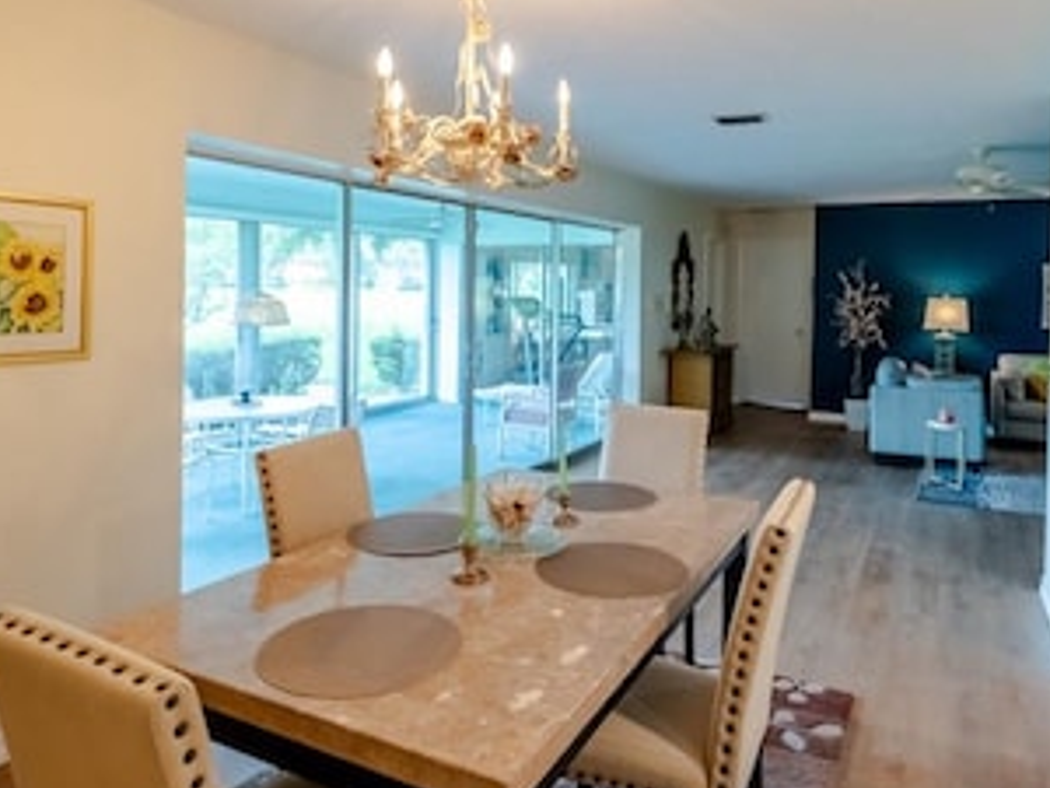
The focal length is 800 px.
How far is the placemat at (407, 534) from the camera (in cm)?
219.3
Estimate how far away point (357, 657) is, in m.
1.484
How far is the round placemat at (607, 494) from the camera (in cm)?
253.9
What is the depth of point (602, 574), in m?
1.910
